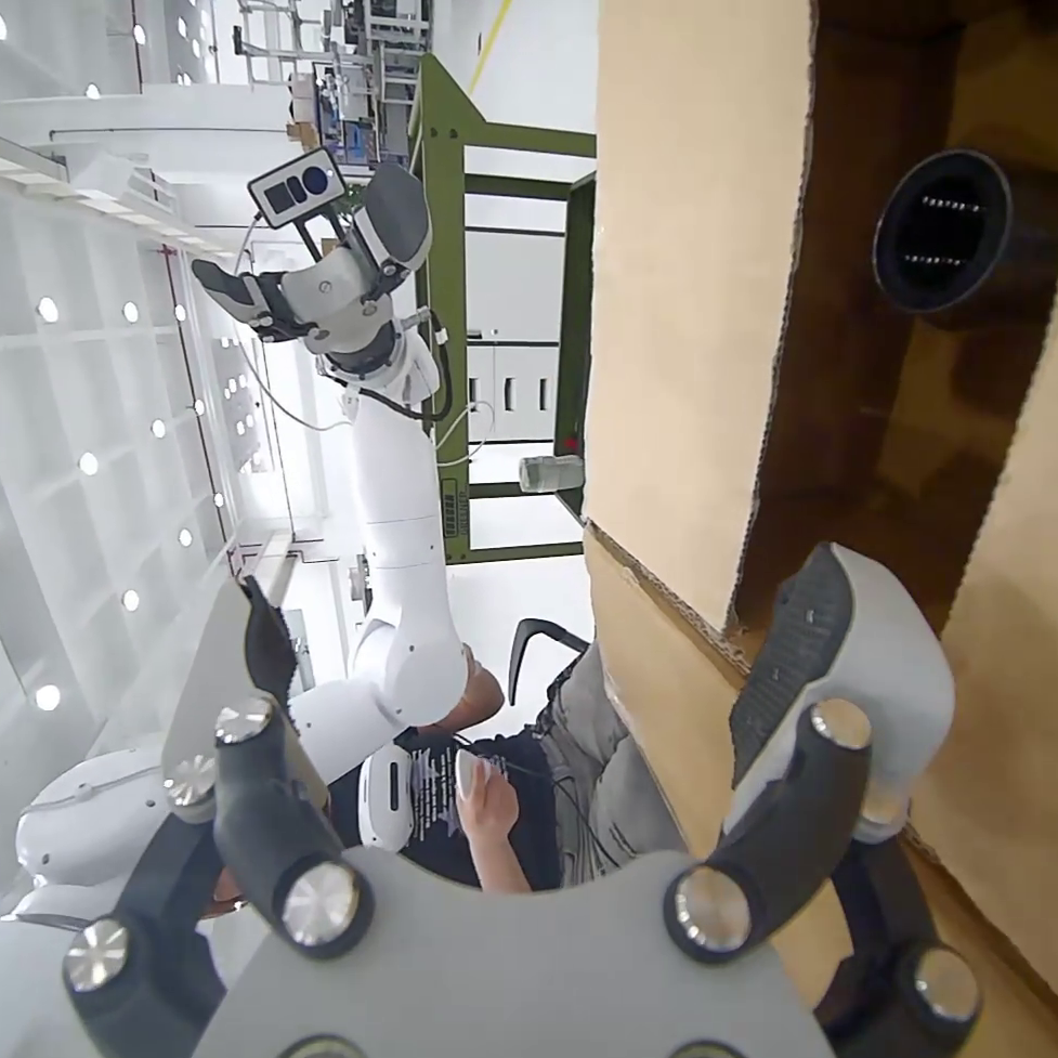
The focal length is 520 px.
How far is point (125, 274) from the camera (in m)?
5.560
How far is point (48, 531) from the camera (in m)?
4.623
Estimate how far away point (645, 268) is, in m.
0.177
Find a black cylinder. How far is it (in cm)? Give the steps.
Pixel: (971, 232)
Endpoints: (947, 327), (992, 158)
Apparent size = sqrt((992 - 947)**2 + (327 - 158)**2) = 175 px
Real size ~ 5.1 cm
Distance from the camera = focal length * real size / apparent size = 520 * 5.1 / 175 = 15.2 cm
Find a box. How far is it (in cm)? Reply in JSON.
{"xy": [1048, 482], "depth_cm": 7.4}
